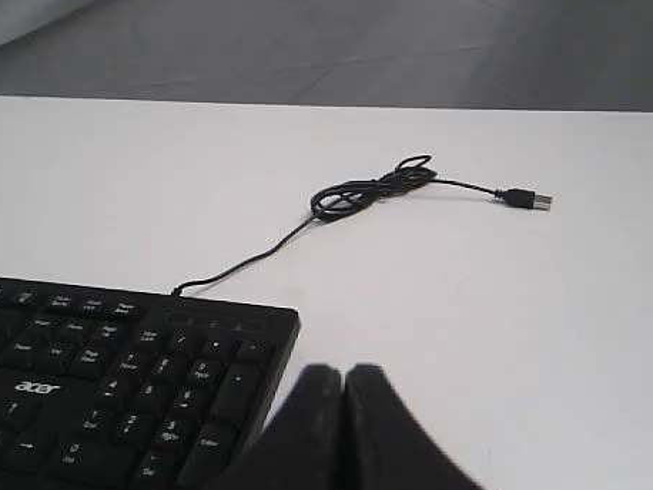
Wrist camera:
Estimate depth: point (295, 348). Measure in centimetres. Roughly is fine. 39cm
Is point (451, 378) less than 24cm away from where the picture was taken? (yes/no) No
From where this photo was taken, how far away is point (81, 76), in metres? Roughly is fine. 1.18m
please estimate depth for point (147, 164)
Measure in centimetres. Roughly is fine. 59cm
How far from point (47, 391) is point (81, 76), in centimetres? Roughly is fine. 96cm
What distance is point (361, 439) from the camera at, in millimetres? 92mm
